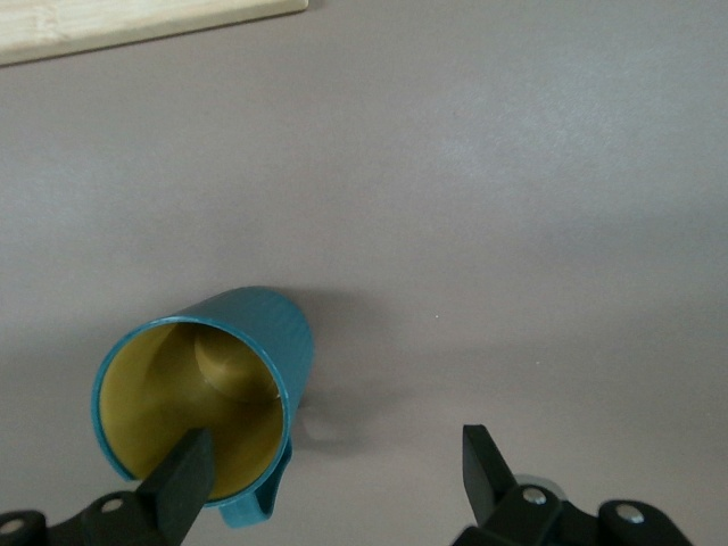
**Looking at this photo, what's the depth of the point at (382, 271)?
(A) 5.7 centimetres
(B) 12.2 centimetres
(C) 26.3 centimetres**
(C)

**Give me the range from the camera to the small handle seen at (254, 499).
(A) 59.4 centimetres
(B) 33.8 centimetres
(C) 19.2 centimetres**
(C)

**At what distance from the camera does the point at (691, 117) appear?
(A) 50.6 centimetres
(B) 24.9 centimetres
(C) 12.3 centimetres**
(B)

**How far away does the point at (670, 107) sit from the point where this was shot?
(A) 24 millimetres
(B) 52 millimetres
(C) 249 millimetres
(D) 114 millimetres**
(C)

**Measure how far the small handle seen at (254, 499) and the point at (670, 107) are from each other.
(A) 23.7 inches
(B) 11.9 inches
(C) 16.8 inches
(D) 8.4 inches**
(B)

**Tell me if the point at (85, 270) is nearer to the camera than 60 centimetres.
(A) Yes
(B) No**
(A)

